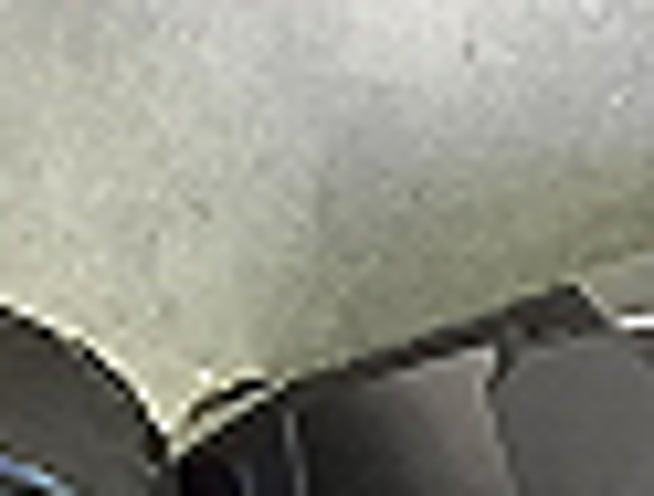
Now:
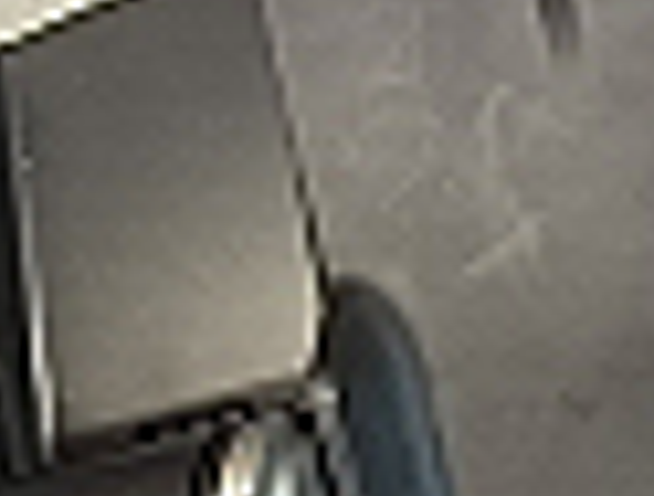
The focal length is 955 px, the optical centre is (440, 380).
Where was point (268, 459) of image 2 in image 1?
out of view
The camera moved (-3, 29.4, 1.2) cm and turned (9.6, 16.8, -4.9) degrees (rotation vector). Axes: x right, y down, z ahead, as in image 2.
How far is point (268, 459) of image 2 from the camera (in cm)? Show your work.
Same point in image 1: out of view, so can't triangulate
Depth by eye: about 37.5 cm
